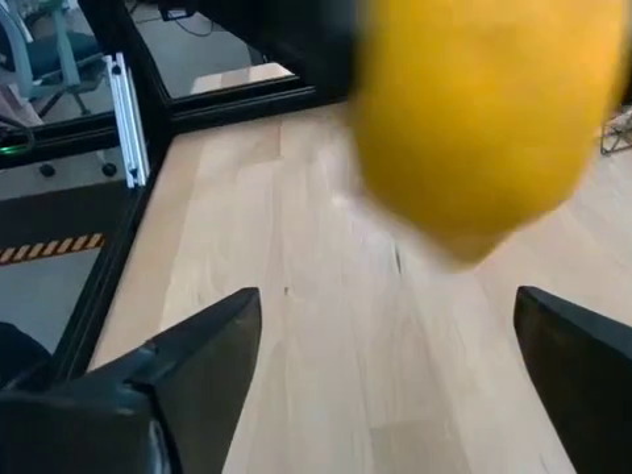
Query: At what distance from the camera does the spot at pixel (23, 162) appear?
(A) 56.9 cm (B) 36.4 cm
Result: A
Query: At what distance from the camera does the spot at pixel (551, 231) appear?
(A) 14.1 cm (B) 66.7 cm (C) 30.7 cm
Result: C
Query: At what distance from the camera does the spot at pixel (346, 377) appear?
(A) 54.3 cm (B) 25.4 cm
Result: B
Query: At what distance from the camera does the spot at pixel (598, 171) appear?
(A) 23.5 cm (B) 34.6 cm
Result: B
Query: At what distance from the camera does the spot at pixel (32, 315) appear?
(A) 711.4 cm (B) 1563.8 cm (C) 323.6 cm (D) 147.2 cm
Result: D
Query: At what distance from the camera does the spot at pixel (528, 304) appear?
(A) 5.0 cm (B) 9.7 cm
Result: B
